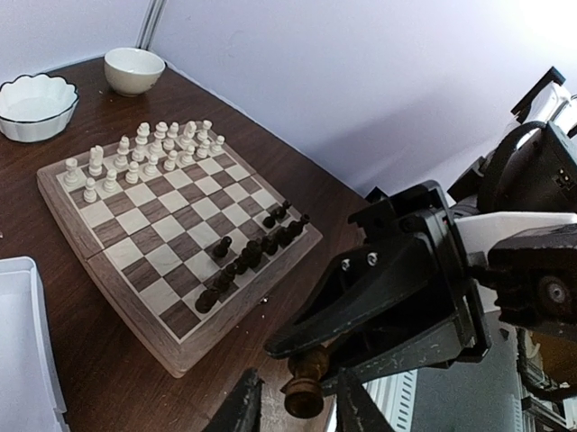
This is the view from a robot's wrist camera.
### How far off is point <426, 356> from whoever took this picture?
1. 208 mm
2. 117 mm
2

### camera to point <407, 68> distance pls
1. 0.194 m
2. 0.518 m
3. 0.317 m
2

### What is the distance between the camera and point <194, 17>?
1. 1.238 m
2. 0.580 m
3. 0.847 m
2

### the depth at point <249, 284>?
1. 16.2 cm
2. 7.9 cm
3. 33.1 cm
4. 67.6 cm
3

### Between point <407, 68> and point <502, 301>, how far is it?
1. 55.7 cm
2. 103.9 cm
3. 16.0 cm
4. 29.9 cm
1

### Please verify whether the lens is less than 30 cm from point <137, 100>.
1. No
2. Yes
1

